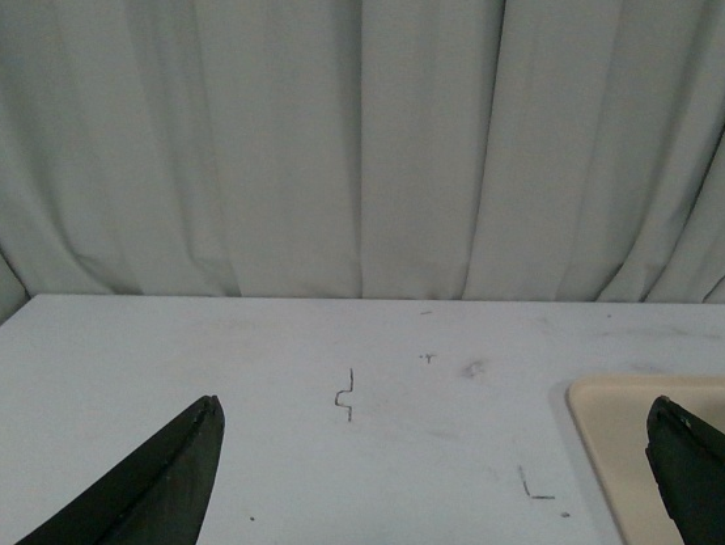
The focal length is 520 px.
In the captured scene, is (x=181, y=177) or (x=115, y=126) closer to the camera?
(x=115, y=126)

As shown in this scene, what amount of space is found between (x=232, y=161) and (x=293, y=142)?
0.063 m

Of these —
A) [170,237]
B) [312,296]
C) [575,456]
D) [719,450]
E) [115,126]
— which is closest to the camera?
[719,450]

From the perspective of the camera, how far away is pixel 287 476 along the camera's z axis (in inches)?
15.71

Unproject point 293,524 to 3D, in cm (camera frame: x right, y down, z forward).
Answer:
(-4.8, 17.8, 36.2)

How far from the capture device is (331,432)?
0.437m

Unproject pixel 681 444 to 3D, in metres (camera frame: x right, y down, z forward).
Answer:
(0.055, 0.030, 0.087)

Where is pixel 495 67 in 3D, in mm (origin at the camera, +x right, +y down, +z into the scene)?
(116, -179, 458)

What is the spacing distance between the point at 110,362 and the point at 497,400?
38.0cm

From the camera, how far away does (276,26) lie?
1.452ft

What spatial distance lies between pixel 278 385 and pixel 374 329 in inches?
5.01

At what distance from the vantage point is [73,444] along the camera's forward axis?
430 millimetres

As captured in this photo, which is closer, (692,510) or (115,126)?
(692,510)

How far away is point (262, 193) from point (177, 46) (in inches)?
5.80

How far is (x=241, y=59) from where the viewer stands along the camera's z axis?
456 mm

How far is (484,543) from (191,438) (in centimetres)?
32.6

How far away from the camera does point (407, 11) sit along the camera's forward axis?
0.429 metres

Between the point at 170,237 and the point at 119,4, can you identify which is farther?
the point at 170,237

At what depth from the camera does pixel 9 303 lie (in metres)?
0.602

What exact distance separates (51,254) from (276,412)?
33.2cm

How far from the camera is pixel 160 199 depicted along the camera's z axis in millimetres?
533

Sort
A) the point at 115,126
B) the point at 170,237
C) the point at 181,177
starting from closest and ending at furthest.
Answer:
the point at 115,126, the point at 181,177, the point at 170,237

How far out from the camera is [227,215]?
54.4 centimetres
